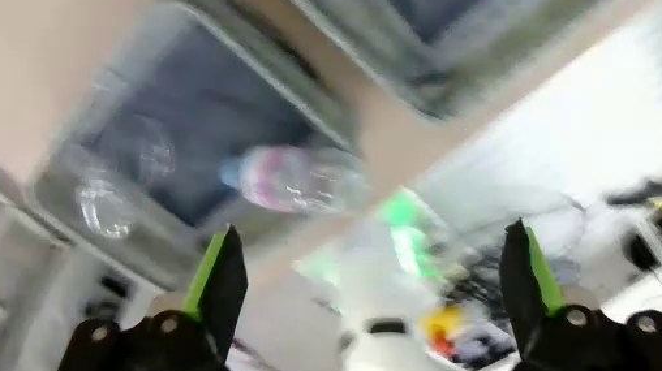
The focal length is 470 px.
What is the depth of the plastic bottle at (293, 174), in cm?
39.5
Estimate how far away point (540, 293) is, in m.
0.101
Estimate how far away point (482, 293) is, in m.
0.811
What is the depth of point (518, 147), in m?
0.668
